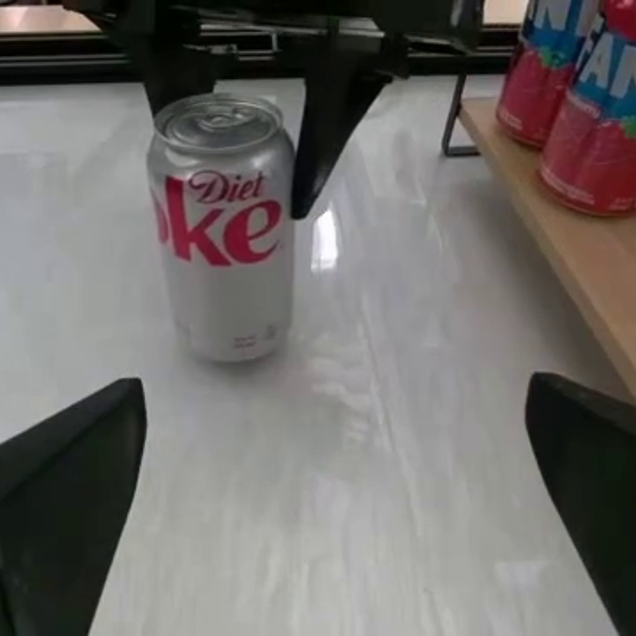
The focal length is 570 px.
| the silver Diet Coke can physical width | 2.4in |
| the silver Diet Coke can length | 5.0in |
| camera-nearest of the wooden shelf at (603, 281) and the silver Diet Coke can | the silver Diet Coke can |
